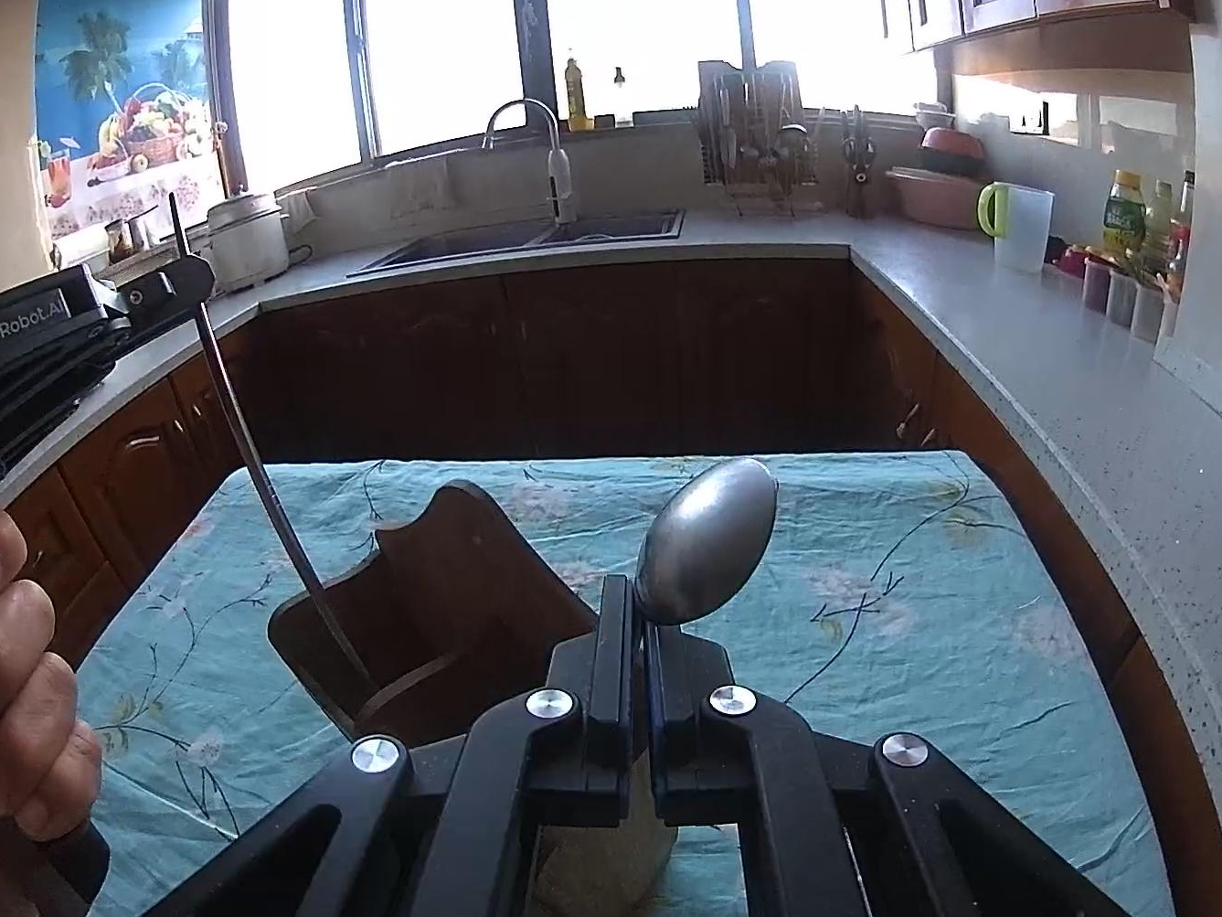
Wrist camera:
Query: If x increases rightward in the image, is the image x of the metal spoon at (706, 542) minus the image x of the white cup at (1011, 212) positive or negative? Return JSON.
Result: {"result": "negative"}
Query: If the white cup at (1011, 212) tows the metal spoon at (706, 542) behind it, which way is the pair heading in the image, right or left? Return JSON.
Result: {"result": "right"}
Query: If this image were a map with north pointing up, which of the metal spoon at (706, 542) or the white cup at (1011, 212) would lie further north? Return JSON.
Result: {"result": "the white cup"}
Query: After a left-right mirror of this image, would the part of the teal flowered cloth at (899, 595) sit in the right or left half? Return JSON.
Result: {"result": "left"}
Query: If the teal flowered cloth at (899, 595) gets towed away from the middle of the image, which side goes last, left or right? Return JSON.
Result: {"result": "left"}
